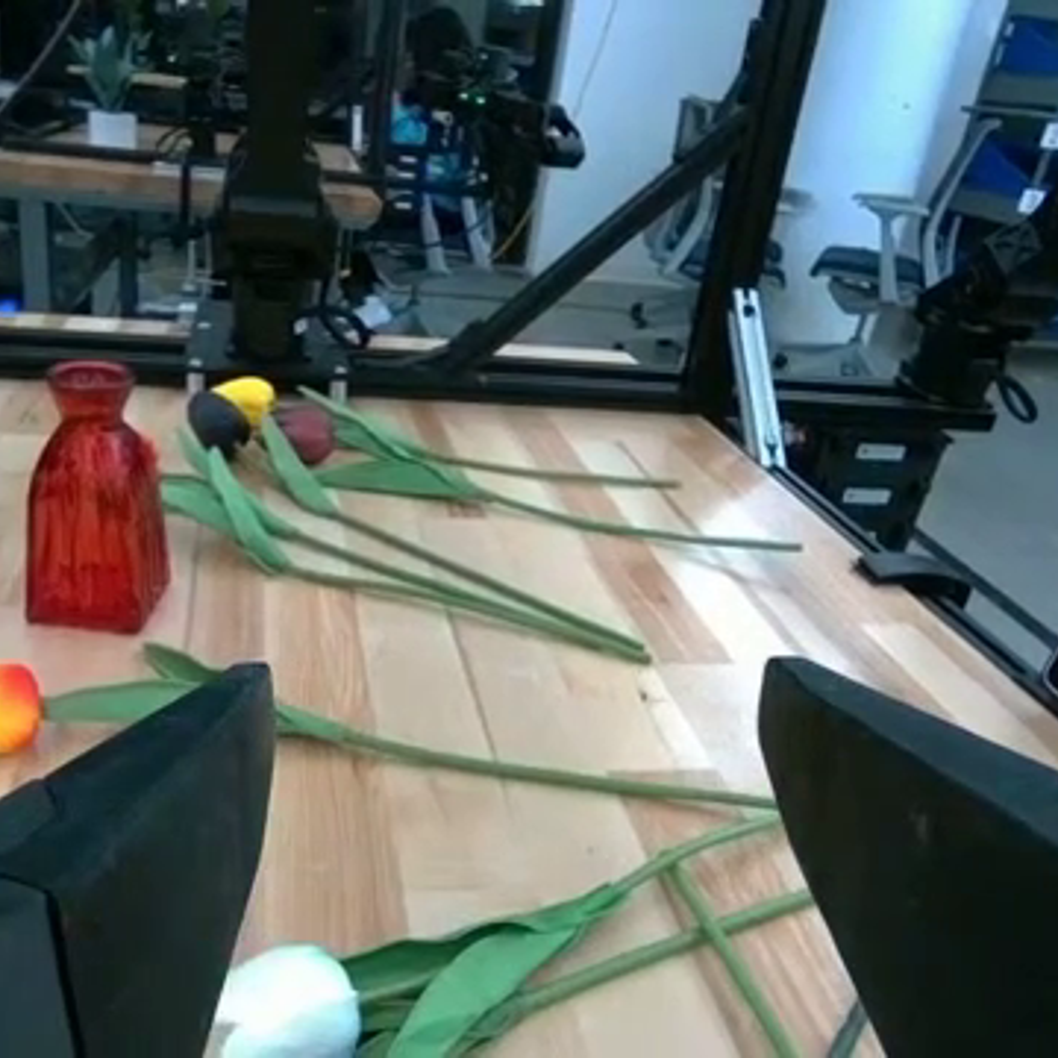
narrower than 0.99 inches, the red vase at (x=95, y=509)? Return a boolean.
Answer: false
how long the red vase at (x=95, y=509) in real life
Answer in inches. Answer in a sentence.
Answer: The longest measurement of the red vase at (x=95, y=509) is around 4.6 inches.
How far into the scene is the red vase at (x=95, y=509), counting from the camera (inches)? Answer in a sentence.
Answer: The red vase at (x=95, y=509) sits 16.1 inches from the camera.
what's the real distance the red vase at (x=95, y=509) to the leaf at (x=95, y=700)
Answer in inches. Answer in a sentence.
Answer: A string stretched from the red vase at (x=95, y=509) to the leaf at (x=95, y=700) would measure 3.4 inches.
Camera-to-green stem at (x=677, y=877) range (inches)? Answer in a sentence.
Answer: The picture puts the green stem at (x=677, y=877) at a depth of 13.2 inches.
